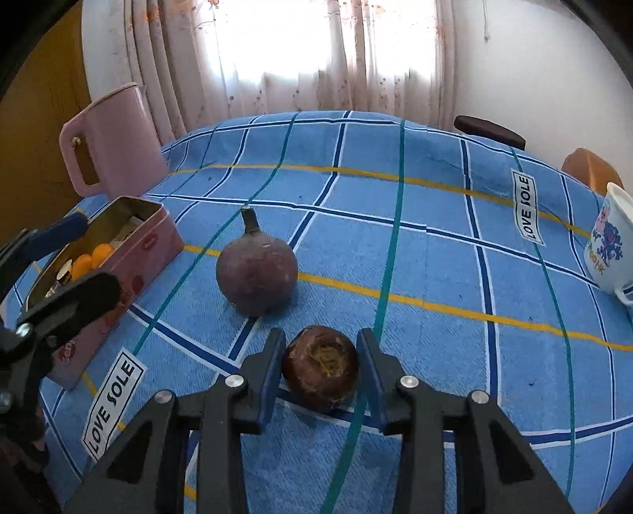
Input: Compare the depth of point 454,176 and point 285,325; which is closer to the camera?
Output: Point 285,325 is nearer the lens.
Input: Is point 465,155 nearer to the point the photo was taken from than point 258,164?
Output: yes
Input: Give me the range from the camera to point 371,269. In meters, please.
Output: Approximately 0.169 m.
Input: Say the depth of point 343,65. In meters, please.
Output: Roughly 0.917 m.
